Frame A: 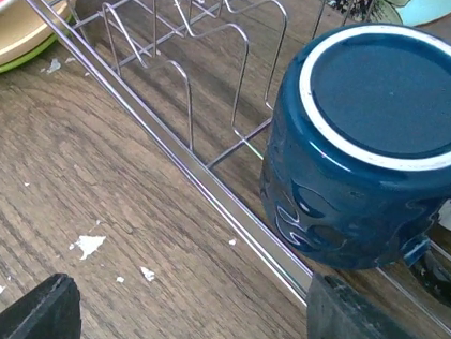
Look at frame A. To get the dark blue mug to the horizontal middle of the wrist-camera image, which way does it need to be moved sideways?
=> left
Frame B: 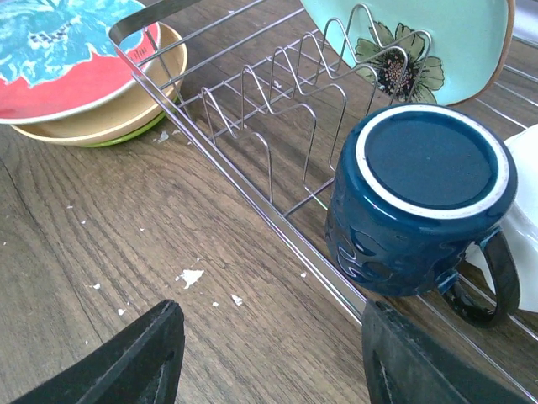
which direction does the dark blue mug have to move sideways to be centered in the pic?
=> left
